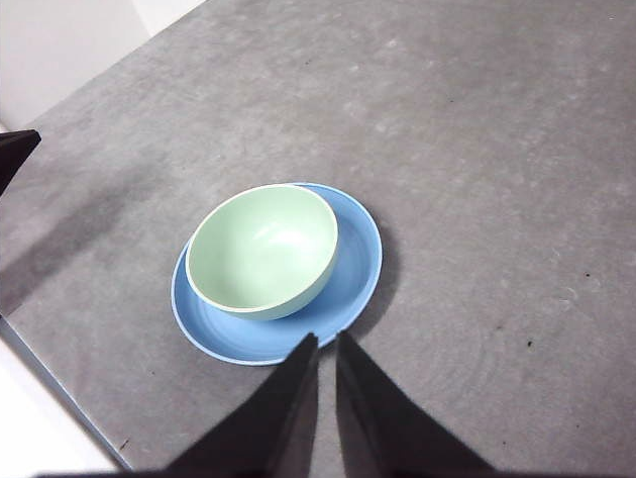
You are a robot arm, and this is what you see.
For this image, is the bowl @ (263, 251) less than 200 mm away from the camera? -> No.
Find the real distance, not the image one, between the bowl @ (263, 251) and the plate @ (352, 271). Report lengths in mm. Number only. -> 92
Does the camera see the spot at pixel (127, 93) from a shorter distance than the plate @ (352, 271)? -> No.
The spot at pixel (9, 355) — depth in mm? Number only. -> 458
Is the spot at pixel (458, 145) at a shallower depth than the spot at pixel (475, 297)? -> No.
Is the spot at pixel (31, 111) nearer the camera than the spot at pixel (148, 290), or is it the reverse? -> spot at pixel (148, 290)
Checking: how far is the spot at pixel (16, 193) from my camera right now in mm? Number only. -> 621
